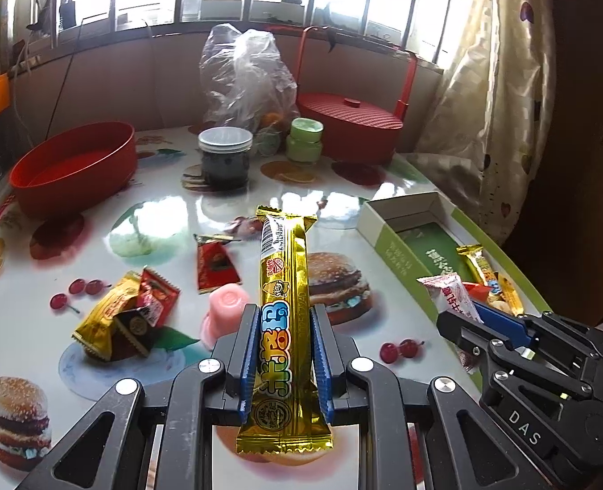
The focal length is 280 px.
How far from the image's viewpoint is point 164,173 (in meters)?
0.35

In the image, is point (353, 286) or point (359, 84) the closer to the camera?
point (353, 286)

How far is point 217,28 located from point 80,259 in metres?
0.38

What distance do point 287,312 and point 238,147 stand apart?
10.32 inches

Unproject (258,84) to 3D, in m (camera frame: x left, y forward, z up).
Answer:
(0.062, 0.365, 0.246)

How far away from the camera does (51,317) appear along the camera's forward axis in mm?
161

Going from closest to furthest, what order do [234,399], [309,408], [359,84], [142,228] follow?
[234,399] < [309,408] < [142,228] < [359,84]

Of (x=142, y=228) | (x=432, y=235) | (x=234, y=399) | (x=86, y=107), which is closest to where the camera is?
(x=234, y=399)

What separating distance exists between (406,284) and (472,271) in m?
0.10

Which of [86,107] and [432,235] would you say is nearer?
[432,235]

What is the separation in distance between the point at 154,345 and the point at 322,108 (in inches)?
17.09

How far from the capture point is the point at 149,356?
16.9 centimetres

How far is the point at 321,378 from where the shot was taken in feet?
0.27

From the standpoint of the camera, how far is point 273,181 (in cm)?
36.9

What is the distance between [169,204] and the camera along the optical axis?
11.72 inches

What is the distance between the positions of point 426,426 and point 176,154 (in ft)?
1.49

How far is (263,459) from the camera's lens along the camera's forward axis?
5.33 inches

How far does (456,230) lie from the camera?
342 mm

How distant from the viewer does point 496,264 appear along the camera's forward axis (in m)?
0.29

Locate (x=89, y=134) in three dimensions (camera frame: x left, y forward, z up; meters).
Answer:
(0.366, 0.342, 0.195)

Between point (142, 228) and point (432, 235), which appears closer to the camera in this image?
point (142, 228)

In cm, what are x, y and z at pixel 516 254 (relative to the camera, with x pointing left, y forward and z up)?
(-70.8, 69.5, -3.1)

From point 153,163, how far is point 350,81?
48.7 centimetres
